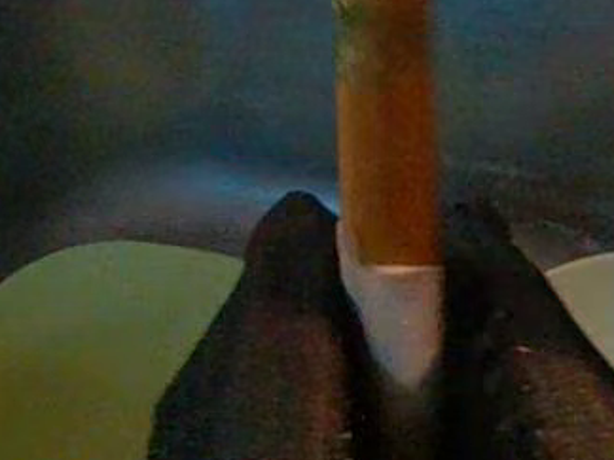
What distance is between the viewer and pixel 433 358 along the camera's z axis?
0.07 m

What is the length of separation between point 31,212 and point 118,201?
0.150ft

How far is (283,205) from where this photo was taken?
3.45 inches

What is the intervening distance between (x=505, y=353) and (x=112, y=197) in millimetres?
361

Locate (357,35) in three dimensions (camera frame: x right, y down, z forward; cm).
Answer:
(0.4, -1.7, 6.5)

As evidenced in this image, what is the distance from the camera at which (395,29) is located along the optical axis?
6.4 cm

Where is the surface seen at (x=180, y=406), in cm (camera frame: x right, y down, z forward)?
(-1.0, 1.4, 6.4)

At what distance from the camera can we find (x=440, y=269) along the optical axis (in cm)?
7.2

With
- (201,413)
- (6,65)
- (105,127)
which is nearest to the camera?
(201,413)

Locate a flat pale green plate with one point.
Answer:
[31,415]

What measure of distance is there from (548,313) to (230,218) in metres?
0.35

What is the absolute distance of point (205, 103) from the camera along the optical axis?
0.40 metres

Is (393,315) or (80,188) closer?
(393,315)

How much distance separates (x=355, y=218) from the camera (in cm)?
6.8

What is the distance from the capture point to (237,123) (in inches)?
16.01

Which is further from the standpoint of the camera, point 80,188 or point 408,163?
point 80,188

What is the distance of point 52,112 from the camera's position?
368mm
